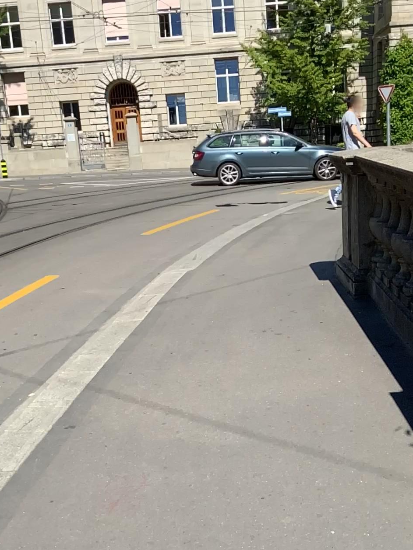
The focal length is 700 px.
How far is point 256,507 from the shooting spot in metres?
2.51

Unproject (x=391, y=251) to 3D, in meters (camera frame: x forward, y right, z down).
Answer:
(4.52, 1.19, -0.15)

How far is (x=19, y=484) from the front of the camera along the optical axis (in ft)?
9.30

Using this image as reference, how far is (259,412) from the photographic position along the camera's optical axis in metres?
3.37

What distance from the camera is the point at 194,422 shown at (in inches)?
131

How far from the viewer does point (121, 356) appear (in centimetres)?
433

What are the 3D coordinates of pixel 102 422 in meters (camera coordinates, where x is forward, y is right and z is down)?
(3.42, -0.51, 0.73)

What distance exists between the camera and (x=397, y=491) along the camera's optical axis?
8.25ft

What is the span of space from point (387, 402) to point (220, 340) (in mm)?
1409

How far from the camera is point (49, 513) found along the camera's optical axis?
2.61 meters

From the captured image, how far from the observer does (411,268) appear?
13.6 ft

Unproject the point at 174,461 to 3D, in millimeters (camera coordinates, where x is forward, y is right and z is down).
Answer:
(2942, -137, 796)

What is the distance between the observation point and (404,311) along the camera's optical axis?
4.22m
